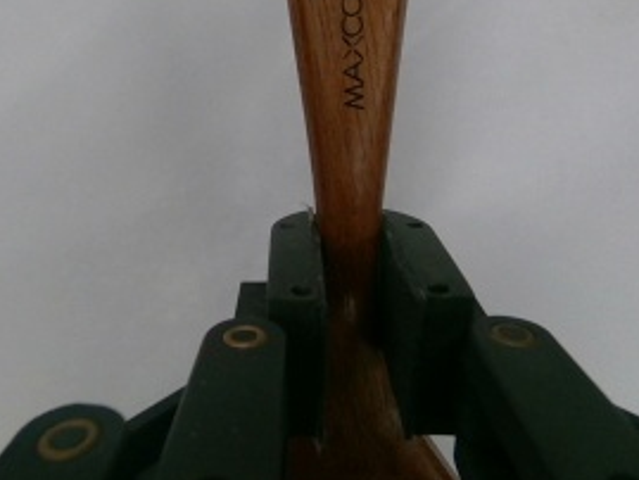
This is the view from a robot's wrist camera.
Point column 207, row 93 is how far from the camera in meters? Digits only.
0.148
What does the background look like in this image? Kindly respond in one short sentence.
The background is a plain, pale grey expanse.
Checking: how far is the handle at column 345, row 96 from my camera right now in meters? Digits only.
0.089
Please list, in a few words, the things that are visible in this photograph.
Brown wooden item with lettering, dark gripper jaws
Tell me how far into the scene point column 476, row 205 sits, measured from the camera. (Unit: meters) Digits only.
0.150
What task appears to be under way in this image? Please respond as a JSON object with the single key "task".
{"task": "gripping a wooden object between the gripper's jaws"}
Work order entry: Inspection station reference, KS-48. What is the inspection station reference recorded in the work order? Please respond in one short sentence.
The inspection station reference is KS-48.
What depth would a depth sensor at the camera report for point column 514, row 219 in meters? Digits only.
0.151
